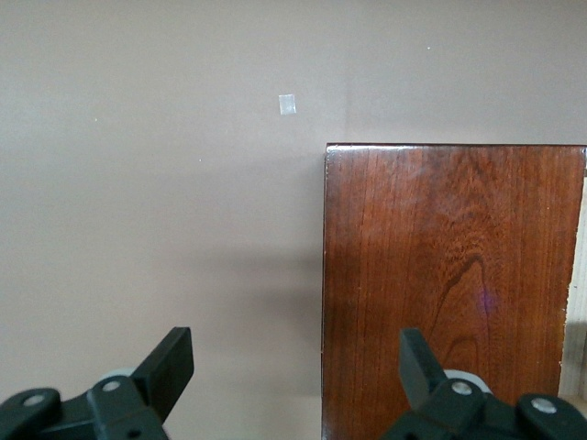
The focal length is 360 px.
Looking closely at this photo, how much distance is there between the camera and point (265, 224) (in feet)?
1.93

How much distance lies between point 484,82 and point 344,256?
0.38m

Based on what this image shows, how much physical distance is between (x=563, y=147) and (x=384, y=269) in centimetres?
21.1

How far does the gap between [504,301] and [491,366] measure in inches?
2.93

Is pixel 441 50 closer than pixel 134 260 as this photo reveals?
Yes

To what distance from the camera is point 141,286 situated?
61.9 cm

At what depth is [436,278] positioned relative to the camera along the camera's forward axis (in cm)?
37.1

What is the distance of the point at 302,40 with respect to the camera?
0.55 meters

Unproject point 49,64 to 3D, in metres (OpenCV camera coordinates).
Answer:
(-0.402, -0.259, 0.572)

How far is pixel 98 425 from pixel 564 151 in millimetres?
423

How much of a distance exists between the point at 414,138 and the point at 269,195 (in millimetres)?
247

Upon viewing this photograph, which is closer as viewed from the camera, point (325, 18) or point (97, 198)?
point (325, 18)

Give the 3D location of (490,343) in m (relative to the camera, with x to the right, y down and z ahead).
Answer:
(0.208, 0.128, 0.377)

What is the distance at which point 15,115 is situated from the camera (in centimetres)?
58.8

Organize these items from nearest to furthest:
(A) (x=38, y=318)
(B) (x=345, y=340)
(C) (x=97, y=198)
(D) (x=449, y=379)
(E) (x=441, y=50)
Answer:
(D) (x=449, y=379) → (B) (x=345, y=340) → (E) (x=441, y=50) → (C) (x=97, y=198) → (A) (x=38, y=318)

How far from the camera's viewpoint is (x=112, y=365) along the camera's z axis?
0.64m

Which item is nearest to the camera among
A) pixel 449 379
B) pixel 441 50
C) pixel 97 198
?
pixel 449 379

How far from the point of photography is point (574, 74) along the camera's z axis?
529 mm

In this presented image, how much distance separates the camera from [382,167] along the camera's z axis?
0.36m

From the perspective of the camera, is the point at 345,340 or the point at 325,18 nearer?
the point at 345,340

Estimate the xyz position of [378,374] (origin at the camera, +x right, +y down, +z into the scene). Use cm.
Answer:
(9.0, 16.6, 39.0)

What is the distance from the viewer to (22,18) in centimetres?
56.4

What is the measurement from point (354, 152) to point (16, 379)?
74.8 centimetres
